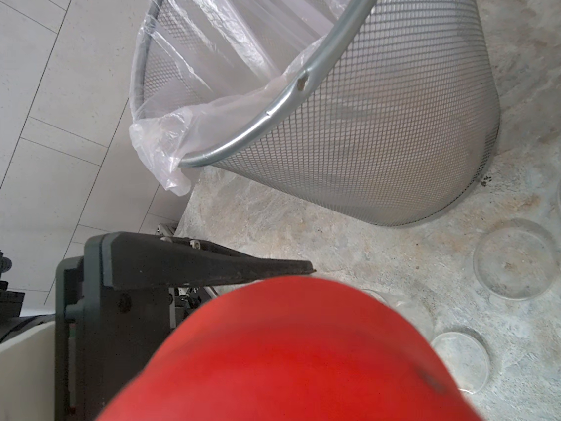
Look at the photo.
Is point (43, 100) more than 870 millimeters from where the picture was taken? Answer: no
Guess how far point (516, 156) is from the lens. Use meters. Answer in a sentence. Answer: Measured from the camera, point (516, 156) is 0.33 meters away.
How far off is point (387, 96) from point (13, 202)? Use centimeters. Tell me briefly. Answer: Straight-line distance, point (13, 202) to point (387, 96): 71 centimeters.
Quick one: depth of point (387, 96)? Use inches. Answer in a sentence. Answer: The z-distance from the camera to point (387, 96) is 8 inches.
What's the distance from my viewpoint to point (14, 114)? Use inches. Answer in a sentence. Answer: The camera sees point (14, 114) at a depth of 23 inches.
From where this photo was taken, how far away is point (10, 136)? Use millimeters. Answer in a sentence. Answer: Looking through the camera, point (10, 136) is about 592 millimeters away.
